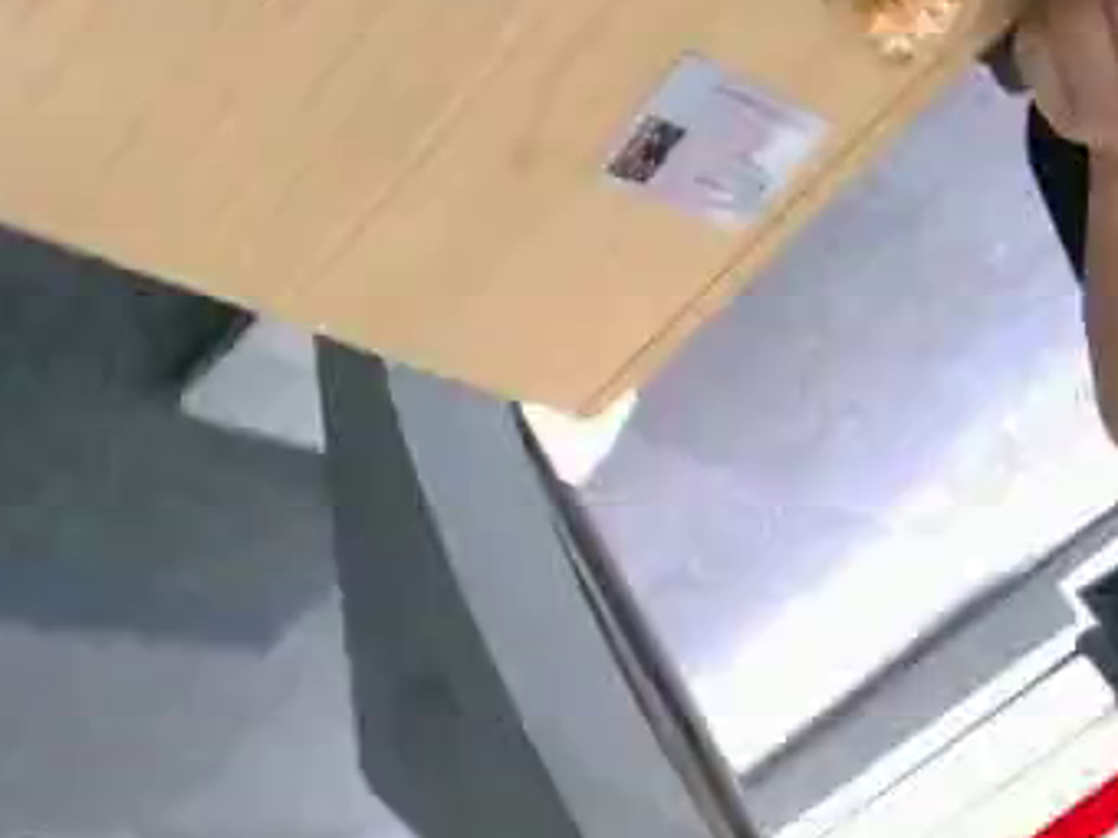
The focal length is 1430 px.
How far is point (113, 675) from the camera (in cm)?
206.4
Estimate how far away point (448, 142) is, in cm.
45.7
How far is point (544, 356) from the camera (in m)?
0.57
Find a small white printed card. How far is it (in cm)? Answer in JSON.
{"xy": [711, 142], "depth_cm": 50.9}
